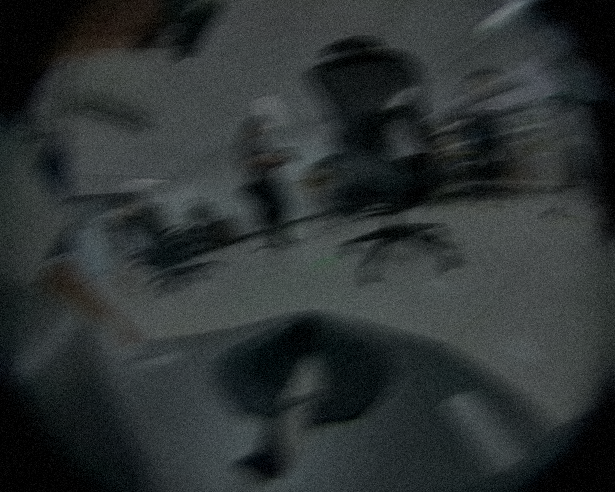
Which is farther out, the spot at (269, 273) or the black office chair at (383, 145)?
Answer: The spot at (269, 273).
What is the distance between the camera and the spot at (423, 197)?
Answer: Roughly 19.5 inches.
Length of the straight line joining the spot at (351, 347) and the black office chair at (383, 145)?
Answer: Roughly 25.9 inches.
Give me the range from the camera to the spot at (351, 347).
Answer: Roughly 2.5 inches.
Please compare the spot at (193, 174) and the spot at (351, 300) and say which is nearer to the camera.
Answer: The spot at (351, 300).
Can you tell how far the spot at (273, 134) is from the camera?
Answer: Roughly 137.9 inches.
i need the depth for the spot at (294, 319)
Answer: Roughly 3.6 inches.
